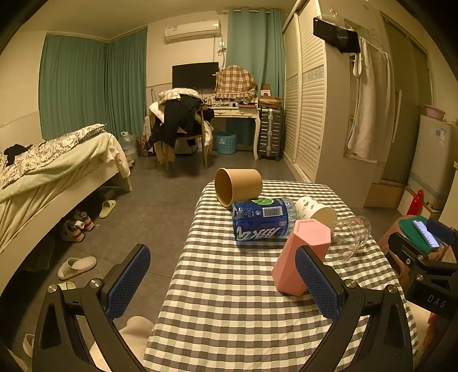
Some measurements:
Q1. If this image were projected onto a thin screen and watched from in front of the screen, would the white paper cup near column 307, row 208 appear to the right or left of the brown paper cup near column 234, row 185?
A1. right

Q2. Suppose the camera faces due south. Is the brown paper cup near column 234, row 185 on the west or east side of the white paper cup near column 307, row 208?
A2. east

